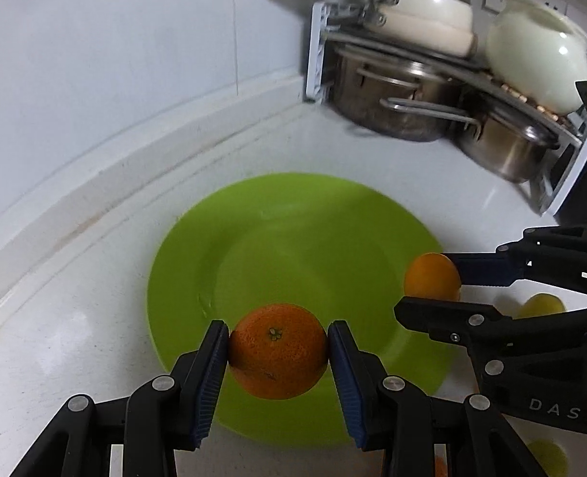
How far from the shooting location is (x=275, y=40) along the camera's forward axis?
0.339 metres

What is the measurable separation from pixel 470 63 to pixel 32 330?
55.4 centimetres

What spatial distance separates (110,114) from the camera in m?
0.220

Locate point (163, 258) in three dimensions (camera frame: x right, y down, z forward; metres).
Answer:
(-0.091, 0.014, 0.194)

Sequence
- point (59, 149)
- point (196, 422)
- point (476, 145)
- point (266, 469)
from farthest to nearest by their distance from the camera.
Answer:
point (476, 145) → point (59, 149) → point (266, 469) → point (196, 422)

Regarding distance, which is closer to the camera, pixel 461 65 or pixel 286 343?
pixel 286 343

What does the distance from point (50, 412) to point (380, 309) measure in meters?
0.246

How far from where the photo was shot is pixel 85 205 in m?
0.228

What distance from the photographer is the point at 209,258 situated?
0.689 feet

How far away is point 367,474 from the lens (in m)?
0.125

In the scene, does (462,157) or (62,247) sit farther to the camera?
(462,157)

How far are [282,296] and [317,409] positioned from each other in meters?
0.081

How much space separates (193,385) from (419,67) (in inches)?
15.20

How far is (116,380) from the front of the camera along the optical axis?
0.150 m

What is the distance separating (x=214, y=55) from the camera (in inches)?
11.03

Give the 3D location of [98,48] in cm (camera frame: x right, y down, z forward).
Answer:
(-16.2, -16.6, 17.3)

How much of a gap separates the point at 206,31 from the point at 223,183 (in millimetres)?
174

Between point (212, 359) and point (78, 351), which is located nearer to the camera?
point (212, 359)

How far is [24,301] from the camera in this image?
0.575 feet

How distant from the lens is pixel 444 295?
13.8 cm

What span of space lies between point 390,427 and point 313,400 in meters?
0.097

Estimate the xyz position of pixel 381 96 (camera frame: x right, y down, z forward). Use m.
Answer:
(0.114, -0.183, 0.338)

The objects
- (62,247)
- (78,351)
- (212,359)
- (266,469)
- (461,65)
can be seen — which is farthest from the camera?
(461,65)
